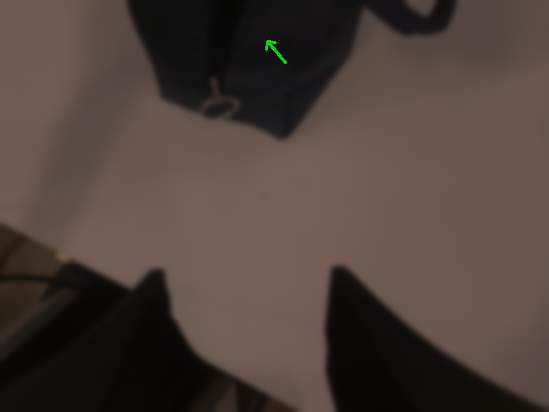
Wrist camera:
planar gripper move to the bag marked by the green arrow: 0.6 in right, 1.9 in up.
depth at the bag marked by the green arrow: 9.9 in.
